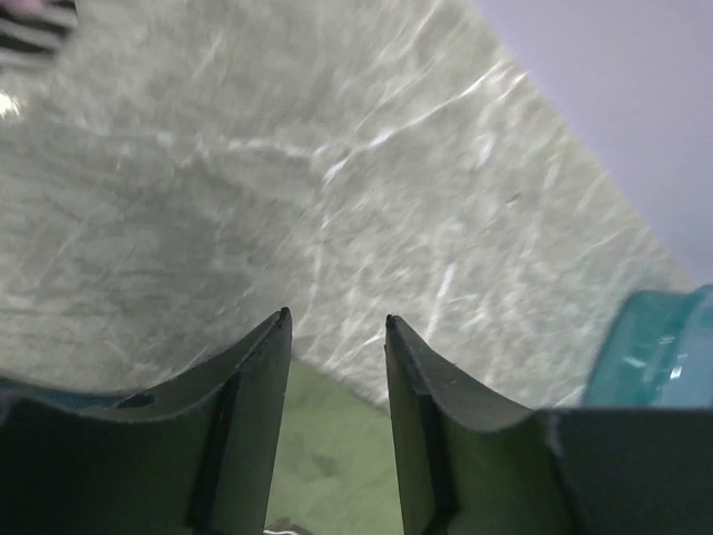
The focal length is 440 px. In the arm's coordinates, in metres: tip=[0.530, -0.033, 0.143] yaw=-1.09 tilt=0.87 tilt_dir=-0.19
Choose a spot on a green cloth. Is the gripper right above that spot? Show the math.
Green cloth: at (329, 447)
Where the gripper would land: (215, 259)
Gap right in the image ≈ 0.076 m
Gap up in the image ≈ -0.156 m
Image right, in the arm's axes = (cos(yaw), sin(yaw)) = (cos(-1.09), sin(-1.09)) = (0.462, -0.887)
Image up, in the arm's axes = (-sin(yaw), cos(yaw)) = (0.887, 0.462)
Move = gap right × image right + gap up × image up = 0.076 × (0.462, -0.887) + (-0.156) × (0.887, 0.462) = (-0.103, -0.139) m
Goal = tip + move = (0.530, -0.033) + (-0.103, -0.139) = (0.427, -0.172) m
Distance to move = √((-0.103)² + (-0.139)²) = 0.173 m
Lined up (within 0.02 m)? 0.173 ≥ 0.02, so no
